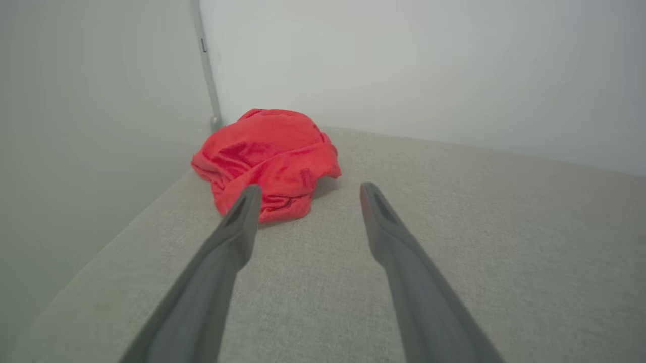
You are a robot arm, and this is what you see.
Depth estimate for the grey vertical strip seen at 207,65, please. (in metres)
0.706 metres
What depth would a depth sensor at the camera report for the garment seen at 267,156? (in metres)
0.301 metres
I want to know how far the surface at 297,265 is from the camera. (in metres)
0.229 metres
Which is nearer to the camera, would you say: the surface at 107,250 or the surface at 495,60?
The surface at 107,250
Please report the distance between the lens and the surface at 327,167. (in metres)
0.282 metres
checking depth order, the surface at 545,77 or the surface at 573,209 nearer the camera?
The surface at 573,209
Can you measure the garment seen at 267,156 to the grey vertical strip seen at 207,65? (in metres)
0.566 metres
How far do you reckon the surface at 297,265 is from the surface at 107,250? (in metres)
0.212 metres
